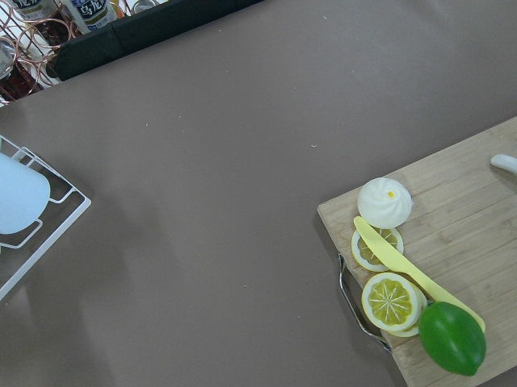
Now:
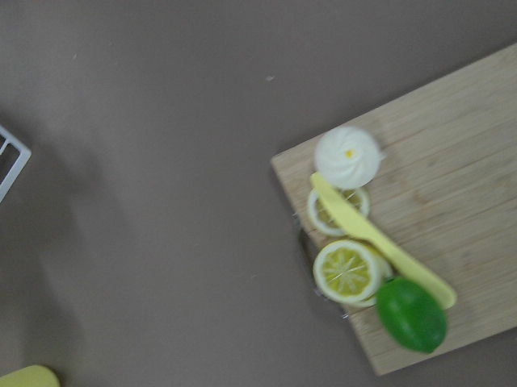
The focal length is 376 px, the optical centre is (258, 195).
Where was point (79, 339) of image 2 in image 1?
out of view
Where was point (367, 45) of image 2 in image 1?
[309, 182]
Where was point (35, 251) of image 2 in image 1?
[9, 366]
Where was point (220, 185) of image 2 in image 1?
[192, 296]
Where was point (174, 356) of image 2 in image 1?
out of view
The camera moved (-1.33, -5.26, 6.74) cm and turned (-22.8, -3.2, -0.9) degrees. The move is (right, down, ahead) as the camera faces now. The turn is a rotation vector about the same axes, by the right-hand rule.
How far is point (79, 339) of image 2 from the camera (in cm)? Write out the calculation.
Match in image 1: out of view, so can't triangulate
Depth by eye ≈ 40.7 cm
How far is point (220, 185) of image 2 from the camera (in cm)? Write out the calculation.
Match in image 1: (192, 296)
Lens distortion: small
Without the rotation = (192, 296) rotated by (22.8, 3.2, 0.9) degrees = (215, 143)
Parallax in y = 143 − 185 = -42 px
Pixels from centre = 143 − 195 = -52 px
Depth = (focal length × move down − pixels from centre × move ahead) / parallax = (376 × (-5.26) − (-52) × 6.74) / (-42) = (-1977.76 − (-350.48)) / (-42) = -1627.28 / (-42) = 38.7 cm
